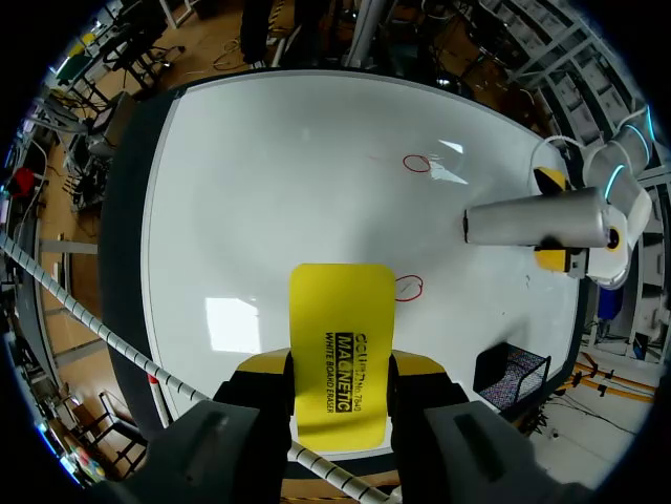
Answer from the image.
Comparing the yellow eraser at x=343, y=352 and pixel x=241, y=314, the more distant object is pixel x=241, y=314.
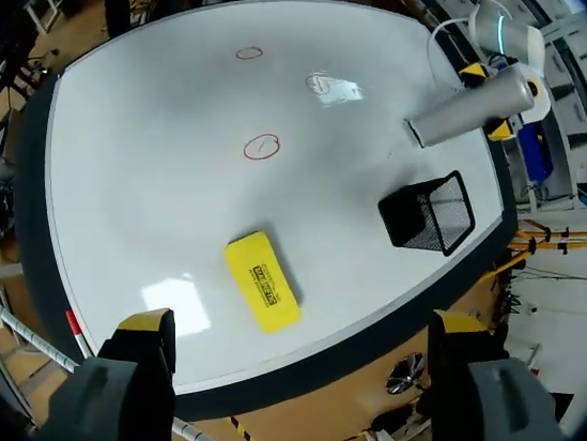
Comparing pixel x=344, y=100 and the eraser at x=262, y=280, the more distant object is pixel x=344, y=100.
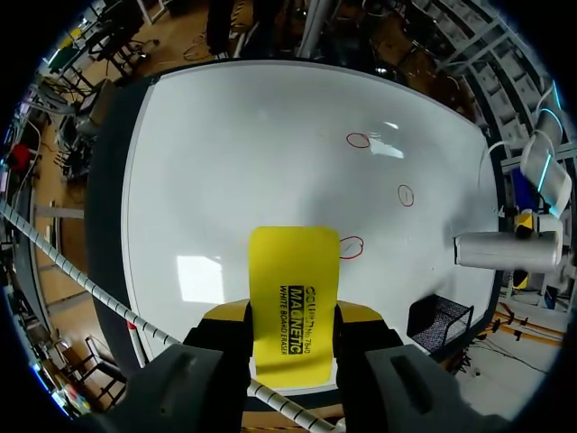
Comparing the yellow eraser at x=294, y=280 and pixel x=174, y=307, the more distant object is pixel x=174, y=307.
